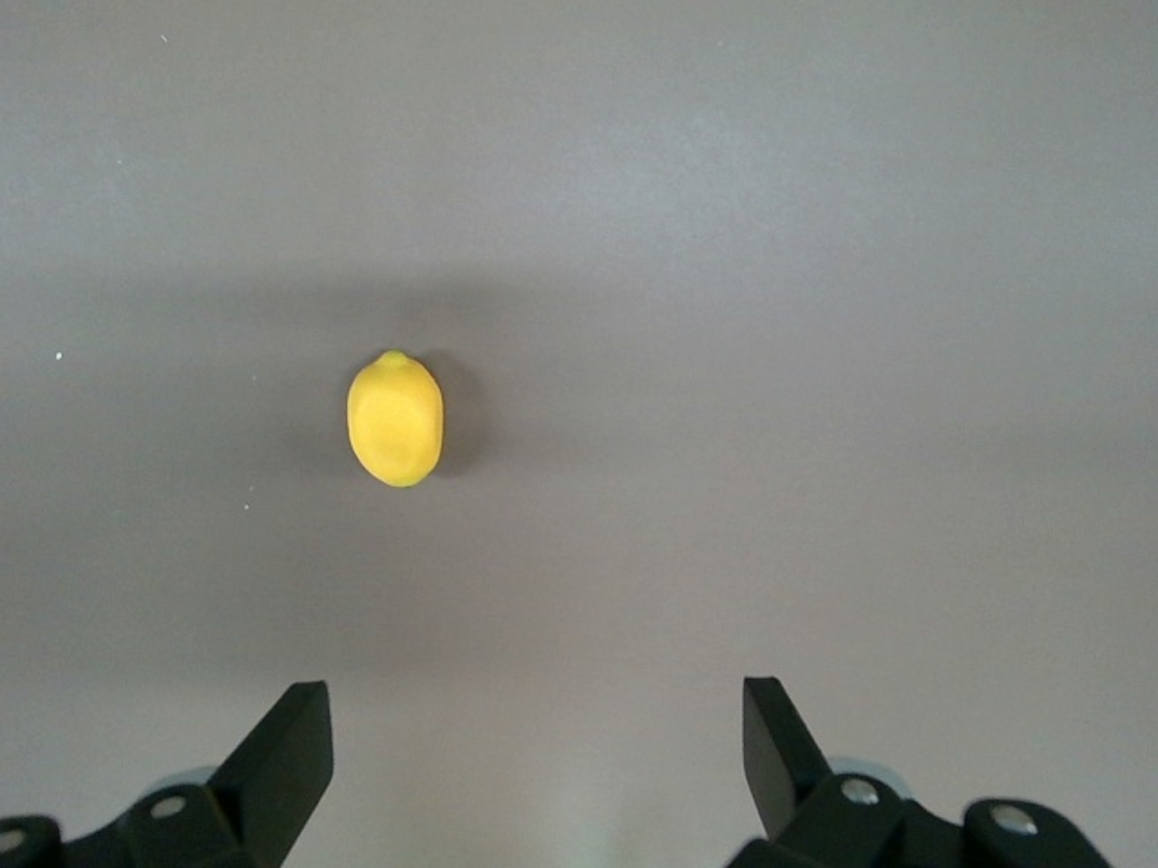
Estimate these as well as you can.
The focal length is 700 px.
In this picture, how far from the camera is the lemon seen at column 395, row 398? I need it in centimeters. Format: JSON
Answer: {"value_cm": 43.6}
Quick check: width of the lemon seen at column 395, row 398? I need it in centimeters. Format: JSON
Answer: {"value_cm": 5.9}
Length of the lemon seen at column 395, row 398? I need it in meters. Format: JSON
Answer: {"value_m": 0.087}
